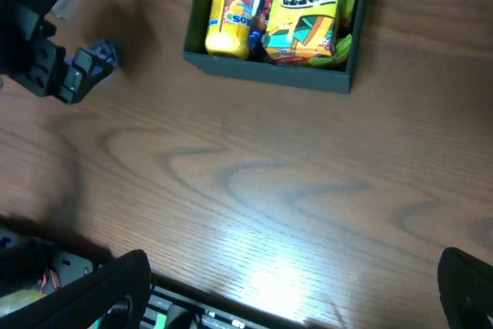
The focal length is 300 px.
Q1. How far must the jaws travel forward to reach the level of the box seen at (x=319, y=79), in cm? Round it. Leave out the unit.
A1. 28

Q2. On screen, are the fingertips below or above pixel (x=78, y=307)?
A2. above

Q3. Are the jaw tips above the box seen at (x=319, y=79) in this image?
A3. no

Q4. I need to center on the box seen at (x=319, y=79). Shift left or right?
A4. right

